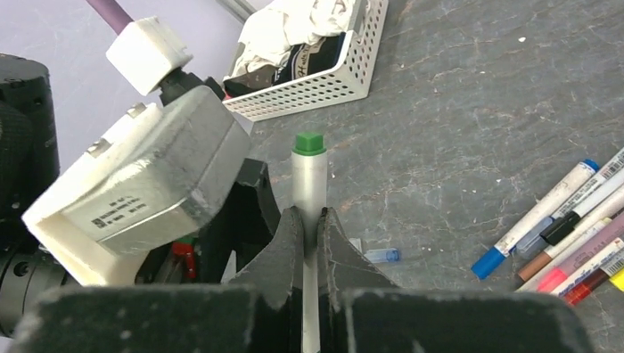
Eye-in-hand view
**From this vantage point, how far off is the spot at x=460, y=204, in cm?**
Somewhere near 40.8 cm.

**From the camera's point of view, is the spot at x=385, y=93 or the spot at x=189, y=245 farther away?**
My answer is the spot at x=385, y=93.

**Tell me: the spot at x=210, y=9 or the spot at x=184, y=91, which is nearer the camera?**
The closer one is the spot at x=184, y=91.

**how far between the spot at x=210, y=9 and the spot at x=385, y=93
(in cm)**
42.9 cm or so.

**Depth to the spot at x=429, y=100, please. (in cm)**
Depth: 49.1 cm.

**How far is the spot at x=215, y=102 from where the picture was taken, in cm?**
Estimated at 11.5 cm.

